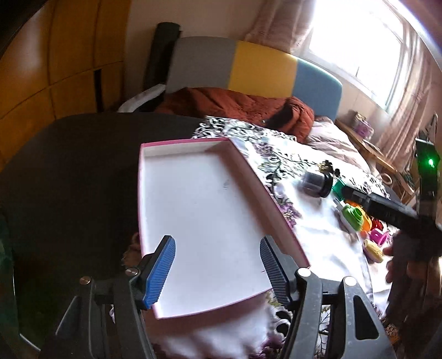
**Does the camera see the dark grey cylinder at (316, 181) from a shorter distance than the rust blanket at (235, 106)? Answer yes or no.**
Yes

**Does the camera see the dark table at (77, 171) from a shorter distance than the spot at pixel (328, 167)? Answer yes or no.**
Yes

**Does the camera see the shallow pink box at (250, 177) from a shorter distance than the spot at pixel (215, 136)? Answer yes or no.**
Yes

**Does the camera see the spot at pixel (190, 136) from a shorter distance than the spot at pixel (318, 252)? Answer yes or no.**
No

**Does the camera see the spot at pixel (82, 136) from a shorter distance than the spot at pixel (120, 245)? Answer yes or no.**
No

